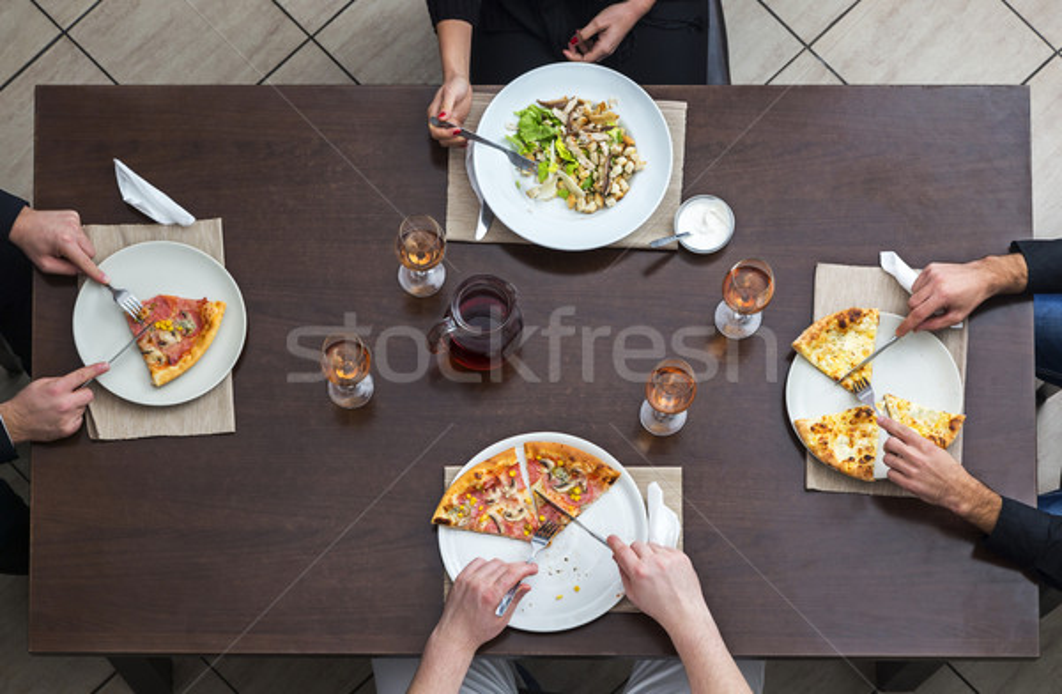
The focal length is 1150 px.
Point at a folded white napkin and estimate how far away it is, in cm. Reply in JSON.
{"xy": [901, 273], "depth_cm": 186.9}
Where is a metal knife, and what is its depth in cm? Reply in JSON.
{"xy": [484, 206], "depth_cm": 190.5}
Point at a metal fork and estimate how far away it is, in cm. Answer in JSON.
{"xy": [489, 144], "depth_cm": 189.1}
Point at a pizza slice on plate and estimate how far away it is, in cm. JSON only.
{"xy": [491, 500], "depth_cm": 181.0}
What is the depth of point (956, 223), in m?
1.91
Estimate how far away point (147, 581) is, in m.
1.79
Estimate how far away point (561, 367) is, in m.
1.86
